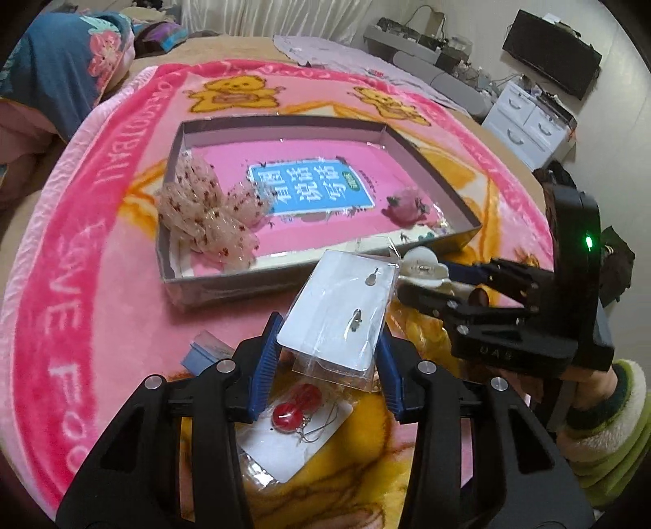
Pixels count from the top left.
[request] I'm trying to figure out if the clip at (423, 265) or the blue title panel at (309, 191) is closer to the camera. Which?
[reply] clip
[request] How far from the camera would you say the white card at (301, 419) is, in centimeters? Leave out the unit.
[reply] 11.7
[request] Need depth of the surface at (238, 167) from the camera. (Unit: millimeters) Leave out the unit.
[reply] 256
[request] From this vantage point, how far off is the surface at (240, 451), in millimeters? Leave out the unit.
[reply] 102
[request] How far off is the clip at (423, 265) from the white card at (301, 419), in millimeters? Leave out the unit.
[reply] 144
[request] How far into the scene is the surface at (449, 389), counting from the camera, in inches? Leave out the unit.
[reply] 2.5
